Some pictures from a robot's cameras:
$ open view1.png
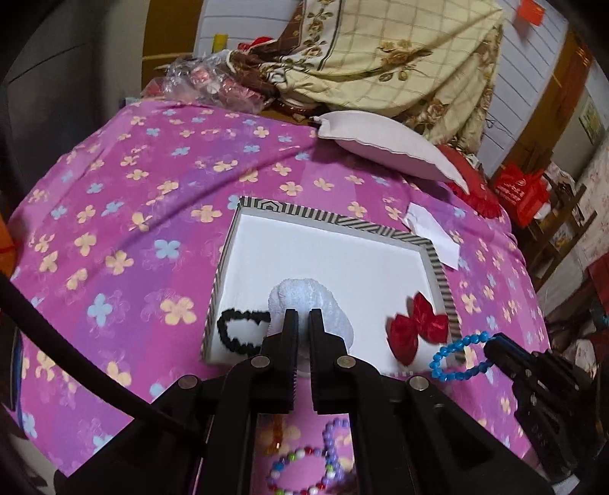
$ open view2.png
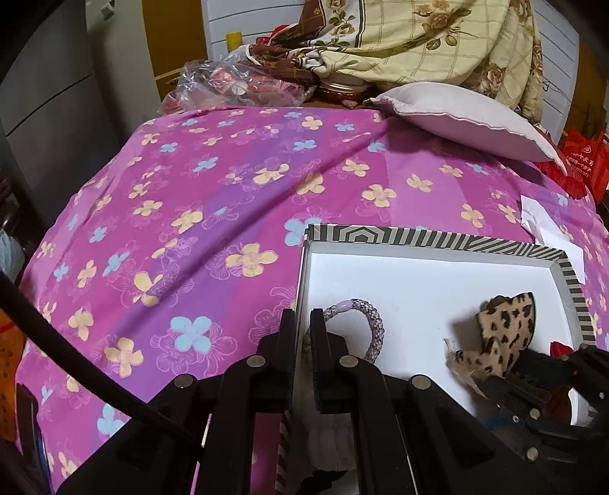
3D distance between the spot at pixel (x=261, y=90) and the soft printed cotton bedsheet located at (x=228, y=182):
17.7 inches
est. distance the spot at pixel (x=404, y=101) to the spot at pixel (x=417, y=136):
3.7 inches
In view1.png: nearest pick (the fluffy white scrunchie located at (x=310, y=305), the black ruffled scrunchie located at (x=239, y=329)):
the fluffy white scrunchie
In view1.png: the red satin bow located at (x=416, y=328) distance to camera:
10.9 inches
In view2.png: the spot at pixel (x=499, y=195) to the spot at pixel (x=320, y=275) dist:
13.0 inches
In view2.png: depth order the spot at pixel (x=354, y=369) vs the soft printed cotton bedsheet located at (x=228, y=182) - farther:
the soft printed cotton bedsheet located at (x=228, y=182)
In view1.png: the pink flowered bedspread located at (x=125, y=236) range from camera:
9.8 inches
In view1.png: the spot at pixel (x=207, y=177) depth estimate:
13.6 inches
